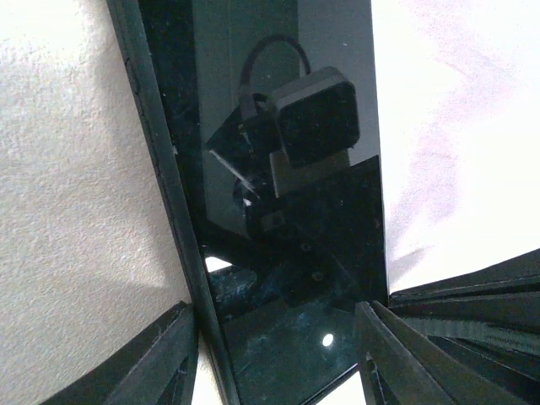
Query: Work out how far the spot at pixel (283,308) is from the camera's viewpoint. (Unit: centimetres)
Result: 10 cm
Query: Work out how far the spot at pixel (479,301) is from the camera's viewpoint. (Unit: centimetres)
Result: 11 cm
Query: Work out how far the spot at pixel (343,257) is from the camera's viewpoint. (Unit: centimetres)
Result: 11 cm
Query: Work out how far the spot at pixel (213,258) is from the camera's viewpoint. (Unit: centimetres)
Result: 9 cm
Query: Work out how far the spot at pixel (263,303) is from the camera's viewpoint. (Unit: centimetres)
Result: 10 cm
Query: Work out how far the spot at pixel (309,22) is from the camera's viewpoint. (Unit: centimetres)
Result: 10 cm
